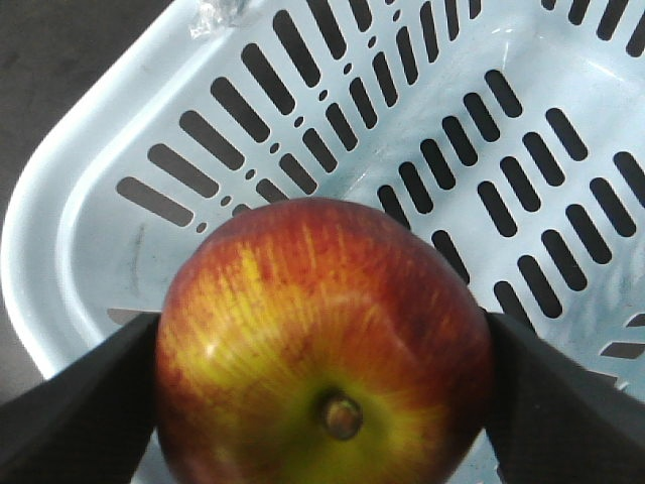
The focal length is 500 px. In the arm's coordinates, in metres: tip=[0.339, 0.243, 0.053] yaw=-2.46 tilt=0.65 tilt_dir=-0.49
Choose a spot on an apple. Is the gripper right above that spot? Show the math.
Apple: pixel (323, 291)
Going straight down, the gripper lands at: (321, 359)
Gap right in the picture ≈ 0.009 m
Gap up in the picture ≈ 0.012 m
Picture right, in the arm's axes = (cos(yaw), sin(yaw)) = (cos(-2.46), sin(-2.46)) = (-0.777, -0.630)
Picture up, in the arm's axes = (-sin(yaw), cos(yaw)) = (0.630, -0.777)
Move = gap right · picture right + gap up · picture up = 0.009 · (-0.777, -0.630) + 0.012 · (0.630, -0.777) = (0.001, -0.015) m
Goal = tip + move = (0.339, 0.243) + (0.001, -0.015) = (0.340, 0.228) m
Distance to move = √(0.001² + (-0.015)²) = 0.015 m
Lined up (within 0.02 m)? 0.015 < 0.02, so yes
